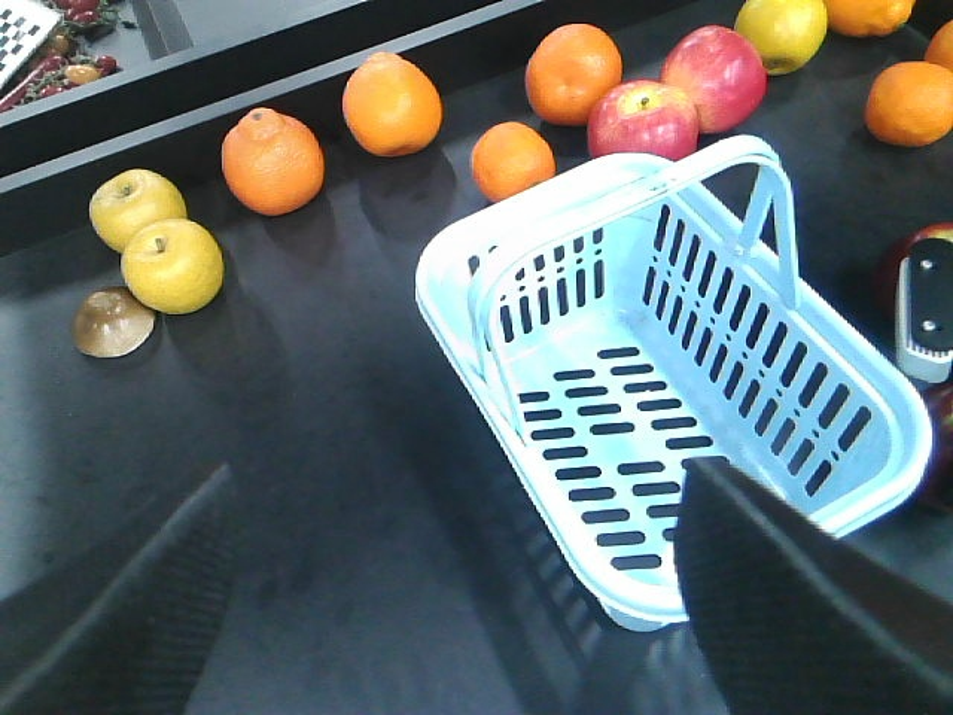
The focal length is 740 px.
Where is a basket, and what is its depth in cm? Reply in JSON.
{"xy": [627, 331], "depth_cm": 59.3}
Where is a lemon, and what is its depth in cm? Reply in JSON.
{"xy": [785, 30], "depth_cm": 68.9}
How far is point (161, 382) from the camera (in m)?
0.627
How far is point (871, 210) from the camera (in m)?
0.633
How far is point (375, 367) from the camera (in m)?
0.608
